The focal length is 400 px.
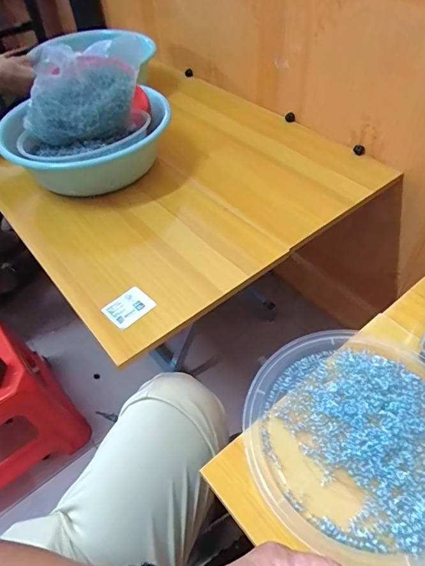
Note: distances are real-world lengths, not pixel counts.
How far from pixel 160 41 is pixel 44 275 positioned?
0.761 m

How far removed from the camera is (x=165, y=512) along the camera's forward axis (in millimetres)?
418

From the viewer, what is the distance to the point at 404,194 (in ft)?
2.449

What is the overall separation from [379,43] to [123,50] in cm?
42.1

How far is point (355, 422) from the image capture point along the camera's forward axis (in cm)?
41.2

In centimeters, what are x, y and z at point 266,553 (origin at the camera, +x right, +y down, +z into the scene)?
(3.5, 17.5, 25.8)

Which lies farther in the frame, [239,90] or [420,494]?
[239,90]

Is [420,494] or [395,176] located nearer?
[420,494]

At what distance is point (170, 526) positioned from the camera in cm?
41.7

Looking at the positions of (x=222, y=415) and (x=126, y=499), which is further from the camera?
(x=222, y=415)

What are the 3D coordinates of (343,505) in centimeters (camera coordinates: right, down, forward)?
(12.1, 20.6, 37.0)

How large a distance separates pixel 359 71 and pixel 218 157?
285 millimetres

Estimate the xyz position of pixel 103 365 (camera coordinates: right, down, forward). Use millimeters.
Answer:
(-282, 213, 1031)

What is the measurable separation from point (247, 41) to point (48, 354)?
904mm

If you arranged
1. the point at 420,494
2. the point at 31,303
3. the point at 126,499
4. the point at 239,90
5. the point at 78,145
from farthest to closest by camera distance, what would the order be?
the point at 31,303, the point at 239,90, the point at 78,145, the point at 126,499, the point at 420,494

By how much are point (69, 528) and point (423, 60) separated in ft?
2.564

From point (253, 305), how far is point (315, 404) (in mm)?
675

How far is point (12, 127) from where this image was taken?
0.706 m

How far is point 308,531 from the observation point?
358mm

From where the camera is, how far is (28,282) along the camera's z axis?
123.1cm

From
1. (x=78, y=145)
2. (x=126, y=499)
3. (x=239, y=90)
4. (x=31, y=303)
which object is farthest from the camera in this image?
(x=31, y=303)

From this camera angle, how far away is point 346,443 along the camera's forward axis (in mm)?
402

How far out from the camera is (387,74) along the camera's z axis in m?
0.666
